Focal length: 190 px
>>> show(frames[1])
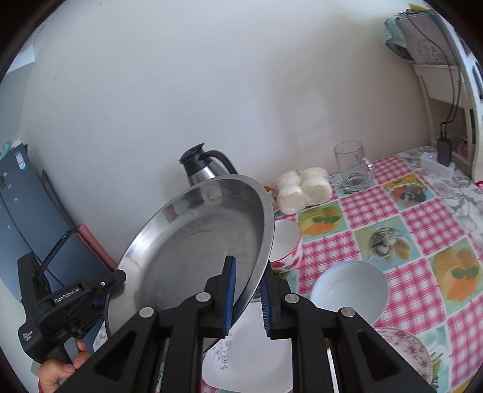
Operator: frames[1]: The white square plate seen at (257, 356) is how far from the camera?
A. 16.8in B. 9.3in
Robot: B. 9.3in
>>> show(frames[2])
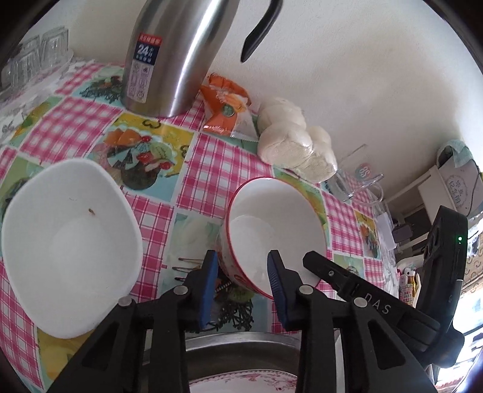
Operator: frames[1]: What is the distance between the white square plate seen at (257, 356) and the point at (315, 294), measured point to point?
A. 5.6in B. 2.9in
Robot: A. 5.6in
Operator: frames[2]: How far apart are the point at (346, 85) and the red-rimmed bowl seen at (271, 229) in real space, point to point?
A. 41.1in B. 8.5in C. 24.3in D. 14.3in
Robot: D. 14.3in
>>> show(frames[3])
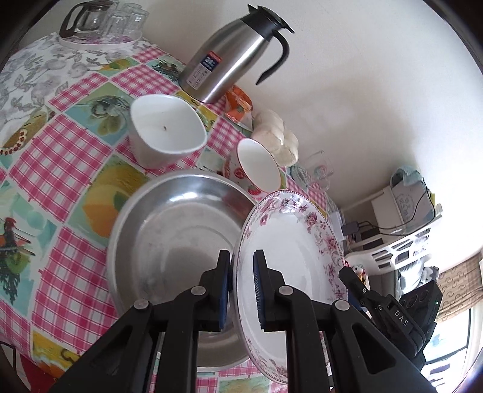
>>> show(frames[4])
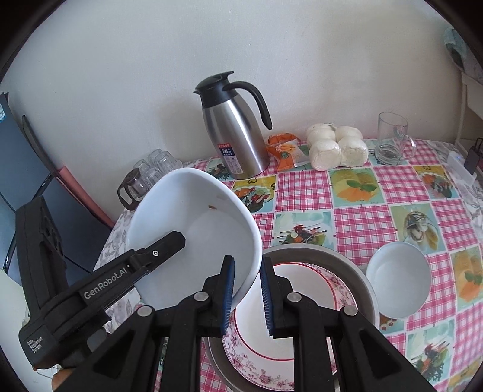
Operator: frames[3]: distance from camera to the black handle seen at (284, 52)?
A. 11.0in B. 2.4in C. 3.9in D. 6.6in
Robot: A. 11.0in
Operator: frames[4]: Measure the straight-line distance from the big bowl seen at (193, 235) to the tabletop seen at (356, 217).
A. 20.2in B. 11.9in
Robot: B. 11.9in
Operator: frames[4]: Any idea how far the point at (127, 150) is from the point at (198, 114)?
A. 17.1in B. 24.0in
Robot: A. 17.1in
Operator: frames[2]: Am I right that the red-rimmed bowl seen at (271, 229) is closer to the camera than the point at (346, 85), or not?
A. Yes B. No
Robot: A. Yes
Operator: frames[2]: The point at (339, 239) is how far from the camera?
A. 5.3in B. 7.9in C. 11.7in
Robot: C. 11.7in
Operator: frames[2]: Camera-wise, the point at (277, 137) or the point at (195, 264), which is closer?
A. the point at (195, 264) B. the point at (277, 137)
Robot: A. the point at (195, 264)
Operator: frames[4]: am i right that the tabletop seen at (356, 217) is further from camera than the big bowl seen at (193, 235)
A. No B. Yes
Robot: B. Yes
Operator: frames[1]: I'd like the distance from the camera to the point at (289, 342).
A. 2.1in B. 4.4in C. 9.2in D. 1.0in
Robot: C. 9.2in
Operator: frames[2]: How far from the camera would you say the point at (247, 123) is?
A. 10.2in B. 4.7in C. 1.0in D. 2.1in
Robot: A. 10.2in
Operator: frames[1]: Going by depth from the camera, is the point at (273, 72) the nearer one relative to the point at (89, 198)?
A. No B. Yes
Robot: B. Yes
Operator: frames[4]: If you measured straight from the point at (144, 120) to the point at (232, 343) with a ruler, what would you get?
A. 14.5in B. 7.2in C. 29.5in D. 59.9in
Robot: C. 29.5in
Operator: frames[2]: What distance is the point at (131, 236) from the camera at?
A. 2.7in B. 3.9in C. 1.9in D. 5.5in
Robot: B. 3.9in
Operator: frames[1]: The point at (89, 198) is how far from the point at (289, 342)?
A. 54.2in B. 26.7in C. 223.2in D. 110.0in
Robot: A. 54.2in
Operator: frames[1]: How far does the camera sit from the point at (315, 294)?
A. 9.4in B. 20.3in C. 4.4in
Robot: A. 9.4in
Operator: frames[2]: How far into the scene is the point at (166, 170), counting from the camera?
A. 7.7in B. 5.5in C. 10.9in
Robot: A. 7.7in
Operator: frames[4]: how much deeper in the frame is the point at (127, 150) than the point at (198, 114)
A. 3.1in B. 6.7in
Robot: B. 6.7in
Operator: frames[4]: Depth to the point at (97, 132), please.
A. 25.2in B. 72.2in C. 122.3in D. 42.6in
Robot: A. 25.2in
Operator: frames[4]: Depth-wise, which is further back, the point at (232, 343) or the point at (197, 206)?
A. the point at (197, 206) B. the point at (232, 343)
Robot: B. the point at (232, 343)
